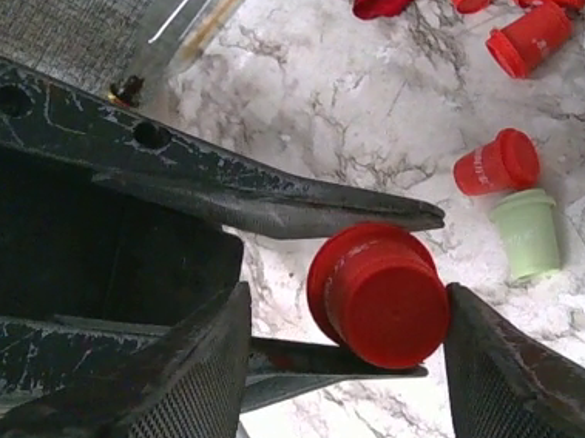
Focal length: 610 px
To widen the gripper's gap from the red pod located at x=499, y=161, is a move to the left or to the right needed?
left
Hey, how would you shift the green pod located at x=525, y=236 so it ends up where the red pod located at x=499, y=161 is? Use the camera's left/right, up/down and forward/back. [meters] Use signs: + is right and down and forward.
[-0.009, -0.041, +0.018]
